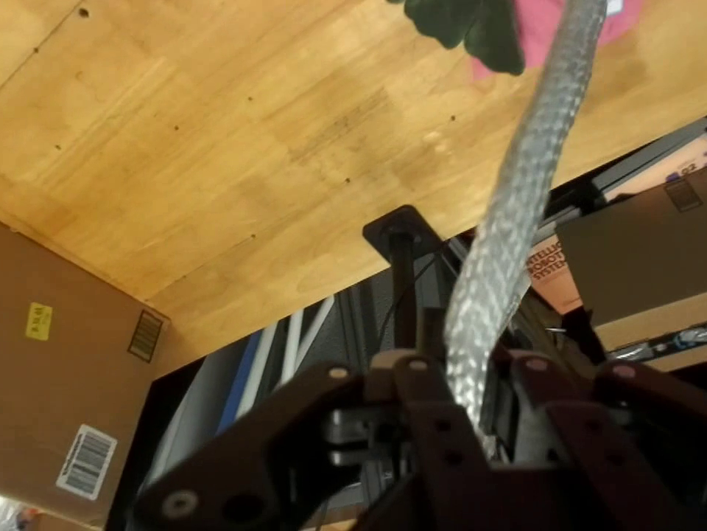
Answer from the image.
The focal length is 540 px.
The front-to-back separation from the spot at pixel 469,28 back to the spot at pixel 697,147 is 0.493 metres.
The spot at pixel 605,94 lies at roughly 0.557 metres from the camera.
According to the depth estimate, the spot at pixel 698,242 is 0.944 metres from the camera.
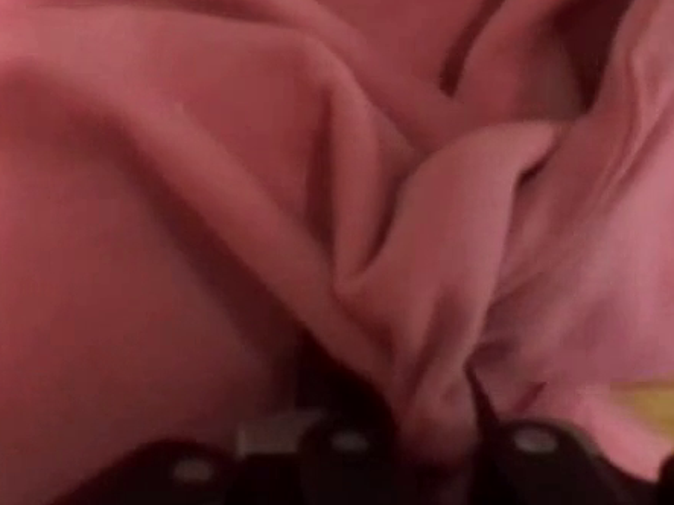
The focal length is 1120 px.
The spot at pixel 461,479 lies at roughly 0.142 metres from the camera.
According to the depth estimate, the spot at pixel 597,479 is 0.126 metres from the camera.
